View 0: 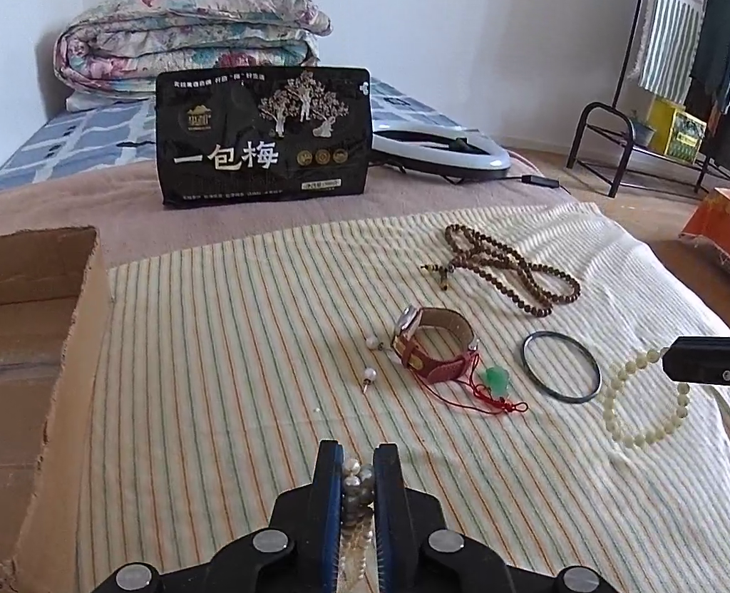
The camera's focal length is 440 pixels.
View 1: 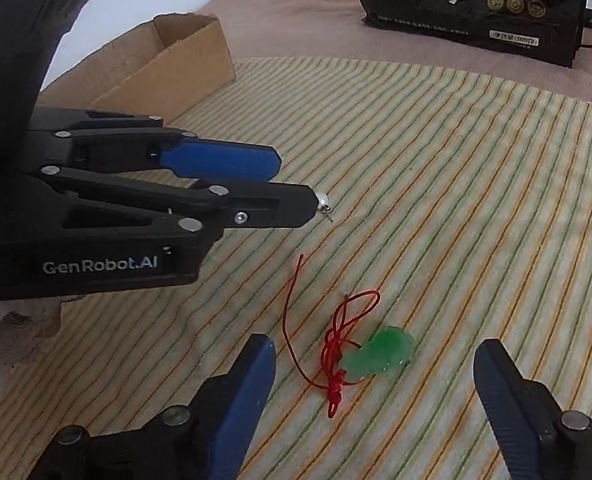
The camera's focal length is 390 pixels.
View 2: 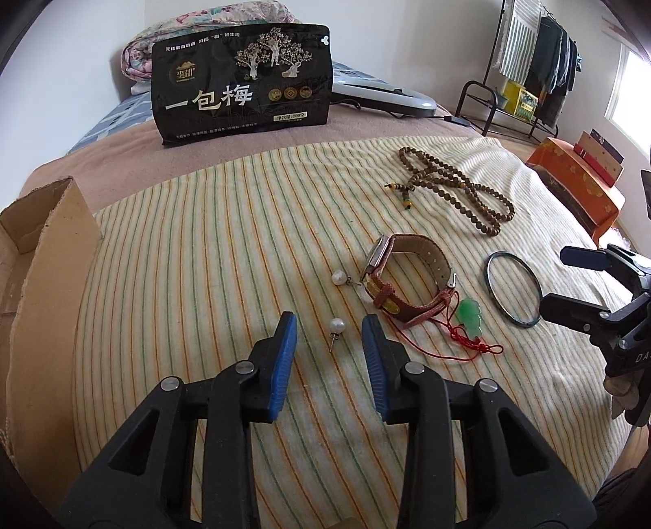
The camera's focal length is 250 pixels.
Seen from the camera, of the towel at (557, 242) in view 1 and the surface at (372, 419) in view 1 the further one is the towel at (557, 242) in view 1.
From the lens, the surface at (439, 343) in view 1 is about 14.0 cm away.
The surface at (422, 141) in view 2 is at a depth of 30.7 cm.
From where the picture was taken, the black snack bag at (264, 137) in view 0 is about 44.4 cm away.
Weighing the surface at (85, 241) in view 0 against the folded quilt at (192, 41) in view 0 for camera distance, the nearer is the surface at (85, 241) in view 0.
